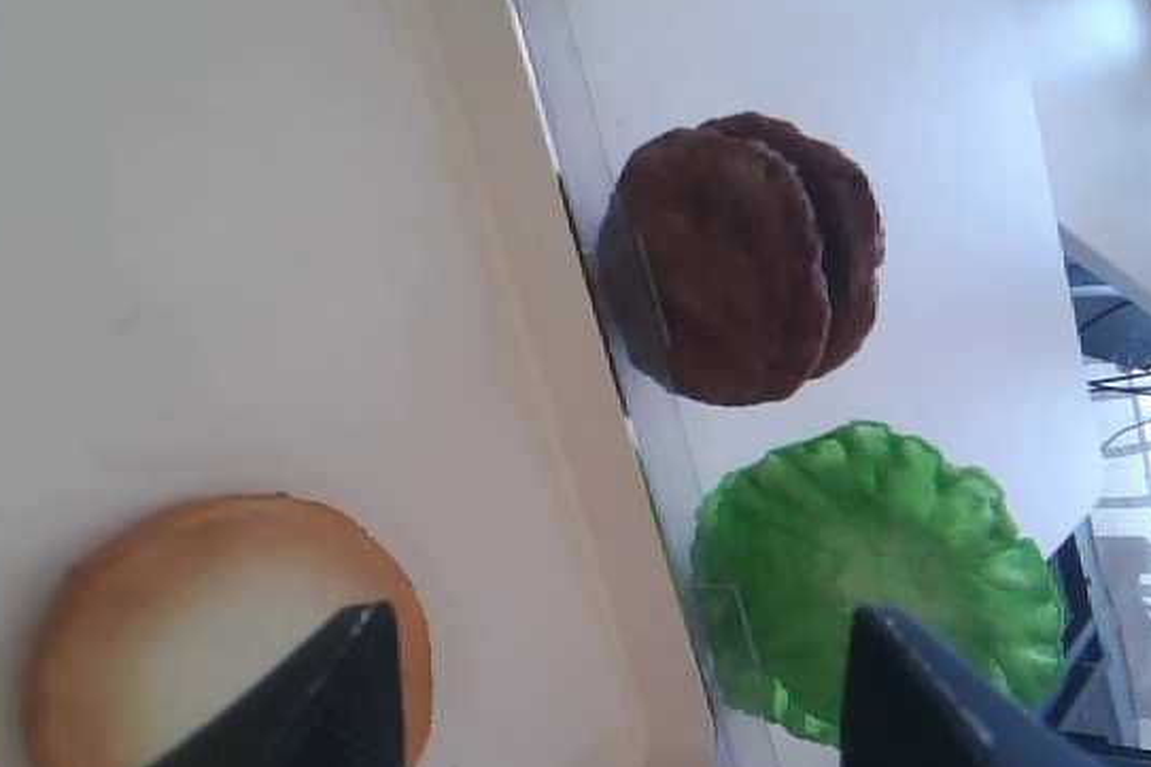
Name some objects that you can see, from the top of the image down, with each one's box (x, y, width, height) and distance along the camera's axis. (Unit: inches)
brown meat patty: [703, 113, 183, 265]; 12.1 in
brown meat patty: [599, 130, 231, 276]; 12.4 in
green lettuce leaf: [692, 423, 372, 323]; 14.3 in

